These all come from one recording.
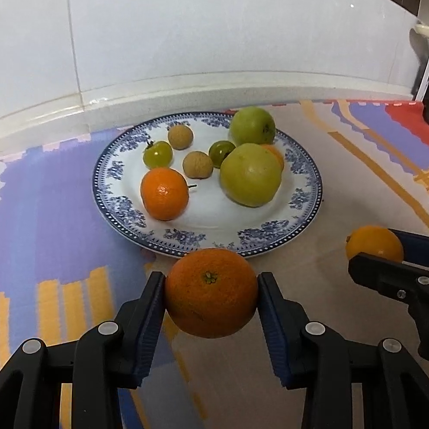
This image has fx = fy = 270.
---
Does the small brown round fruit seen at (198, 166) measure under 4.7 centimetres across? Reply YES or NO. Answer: YES.
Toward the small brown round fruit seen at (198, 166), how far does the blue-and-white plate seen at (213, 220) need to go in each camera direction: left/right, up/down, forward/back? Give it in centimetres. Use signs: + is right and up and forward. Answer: -1.3, +4.8, +2.6
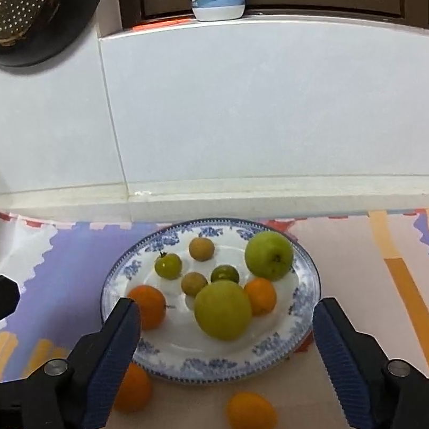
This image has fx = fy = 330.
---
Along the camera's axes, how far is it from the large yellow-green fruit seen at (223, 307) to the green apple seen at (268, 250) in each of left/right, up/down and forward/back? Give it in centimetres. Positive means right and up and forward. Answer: +4.2, +4.0, +5.6
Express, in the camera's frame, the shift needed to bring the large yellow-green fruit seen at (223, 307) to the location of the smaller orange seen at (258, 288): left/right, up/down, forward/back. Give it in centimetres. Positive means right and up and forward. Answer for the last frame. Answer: +3.1, +0.8, +3.3
